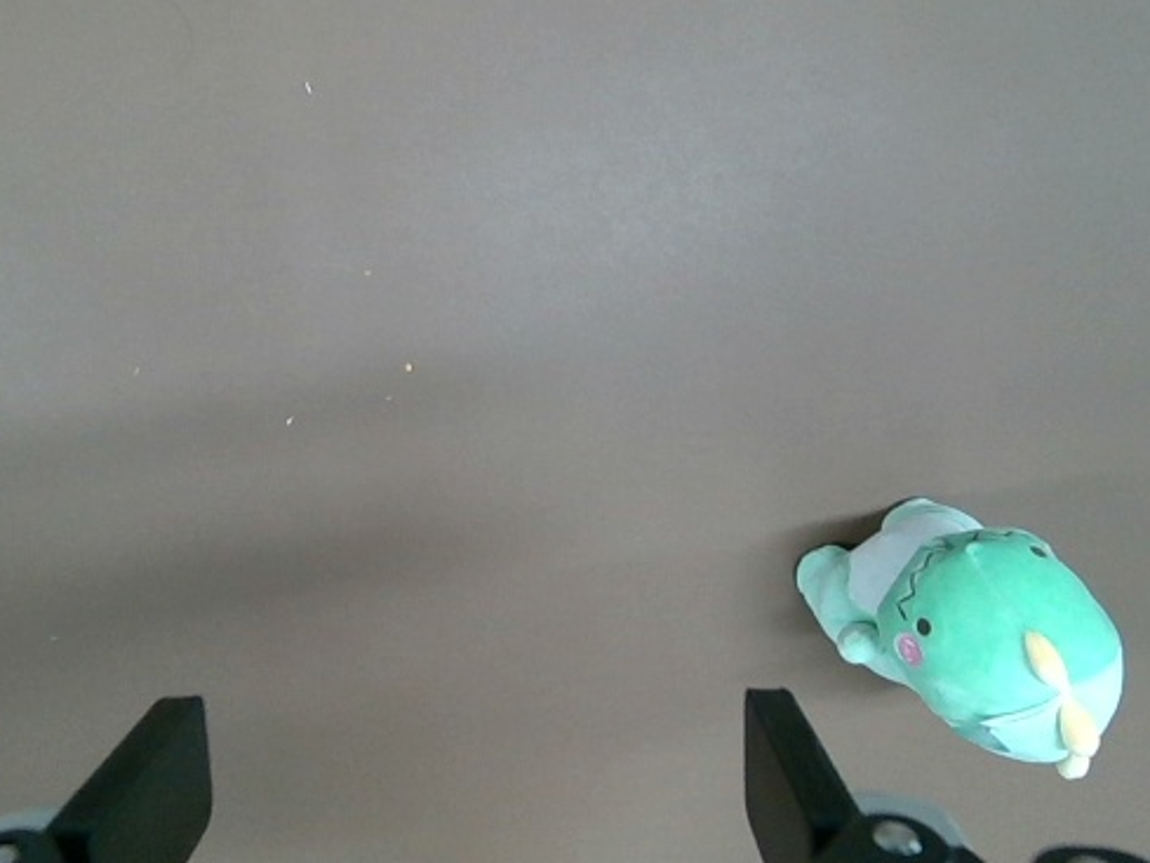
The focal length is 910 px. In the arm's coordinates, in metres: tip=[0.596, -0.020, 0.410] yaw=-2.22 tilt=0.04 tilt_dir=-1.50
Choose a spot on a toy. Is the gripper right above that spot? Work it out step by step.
Toy: pixel (974, 626)
Where the gripper would land: (495, 414)
Error right in the image ≈ 0.223 m
Error up in the image ≈ -0.083 m
Image right, in the arm's axes = (cos(yaw), sin(yaw)) = (cos(-2.22), sin(-2.22)) = (-0.605, -0.797)
Image up, in the arm's axes = (-sin(yaw), cos(yaw)) = (0.797, -0.605)
Move = error right × image right + error up × image up = 0.223 × (-0.605, -0.797) + (-0.083) × (0.797, -0.605) = (-0.201, -0.128) m
Goal = tip + move = (0.596, -0.020) + (-0.201, -0.128) = (0.395, -0.148) m
Length of the move = √((-0.201)² + (-0.128)²) = 0.238 m
Lined up (within 0.02 m)? 0.238 ≥ 0.02, so no
